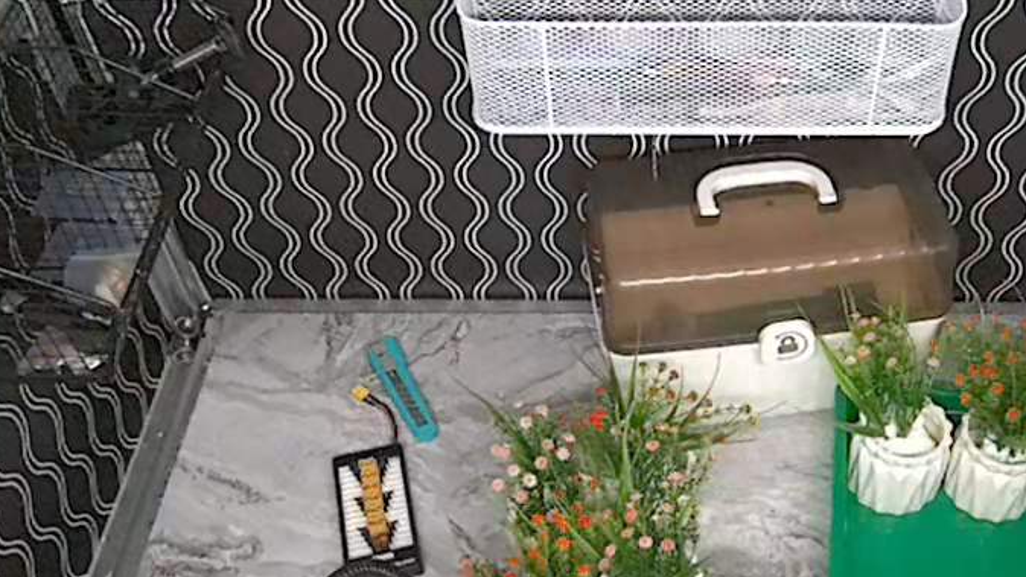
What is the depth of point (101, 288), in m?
0.828
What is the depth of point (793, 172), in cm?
103.7
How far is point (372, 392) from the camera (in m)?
1.145
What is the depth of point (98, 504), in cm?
109.2
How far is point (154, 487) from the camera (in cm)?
109.3
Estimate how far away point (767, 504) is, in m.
1.067
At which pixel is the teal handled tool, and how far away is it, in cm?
(420, 411), 112.9 cm
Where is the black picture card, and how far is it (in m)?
(382, 539), 1.023 m
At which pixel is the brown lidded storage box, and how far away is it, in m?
(734, 264), 0.968 m
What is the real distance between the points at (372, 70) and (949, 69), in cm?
52.3
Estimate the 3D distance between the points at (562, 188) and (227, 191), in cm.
34.0
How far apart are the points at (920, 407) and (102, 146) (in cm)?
73.5
